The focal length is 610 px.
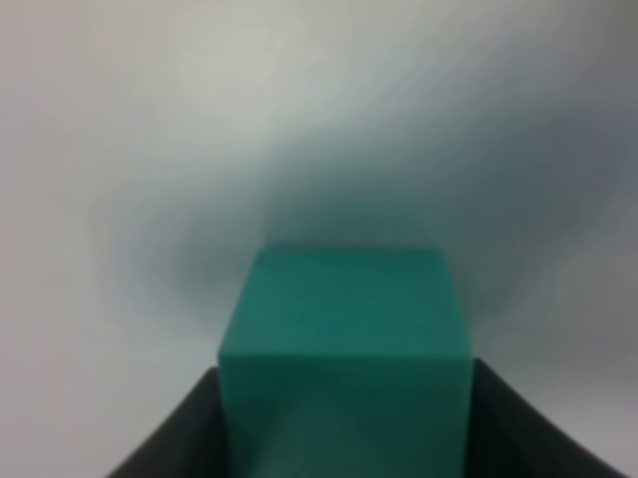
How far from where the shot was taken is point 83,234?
13.8 cm

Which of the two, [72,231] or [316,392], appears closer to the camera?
[316,392]

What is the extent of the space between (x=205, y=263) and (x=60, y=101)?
4.5 cm

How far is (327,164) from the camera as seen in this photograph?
0.412 ft

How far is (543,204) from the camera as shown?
125 mm

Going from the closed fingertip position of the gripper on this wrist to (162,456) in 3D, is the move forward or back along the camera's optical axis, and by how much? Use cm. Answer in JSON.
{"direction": "back", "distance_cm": 2.4}

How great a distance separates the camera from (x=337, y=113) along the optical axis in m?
0.121

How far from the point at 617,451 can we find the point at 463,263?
54 mm

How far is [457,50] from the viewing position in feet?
0.379

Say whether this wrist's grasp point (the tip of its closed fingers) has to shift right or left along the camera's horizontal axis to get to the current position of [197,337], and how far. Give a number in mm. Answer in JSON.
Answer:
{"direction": "left", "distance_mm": 32}

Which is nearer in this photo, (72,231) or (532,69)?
(532,69)

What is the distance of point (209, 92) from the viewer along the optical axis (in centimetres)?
12.2

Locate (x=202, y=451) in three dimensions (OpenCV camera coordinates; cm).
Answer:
(-2.0, 3.5, 10.2)

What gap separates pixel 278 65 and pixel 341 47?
0.013m

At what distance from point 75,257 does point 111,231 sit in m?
0.011

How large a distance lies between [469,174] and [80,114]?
0.081 metres

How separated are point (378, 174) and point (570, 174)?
3.8 cm

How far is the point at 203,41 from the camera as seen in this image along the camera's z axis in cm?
11.8

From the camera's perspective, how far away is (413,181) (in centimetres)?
12.5

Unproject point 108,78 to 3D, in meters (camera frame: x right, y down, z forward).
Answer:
(-0.042, -0.032, 0.122)

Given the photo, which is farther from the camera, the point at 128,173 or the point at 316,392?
the point at 128,173

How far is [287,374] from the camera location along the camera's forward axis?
105 millimetres

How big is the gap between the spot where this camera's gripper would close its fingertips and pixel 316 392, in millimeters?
15

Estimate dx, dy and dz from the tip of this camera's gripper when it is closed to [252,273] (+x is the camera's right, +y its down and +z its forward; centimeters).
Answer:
(-1.7, -2.3, 1.0)

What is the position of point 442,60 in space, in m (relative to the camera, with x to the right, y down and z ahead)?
(0.023, -0.034, 0.116)
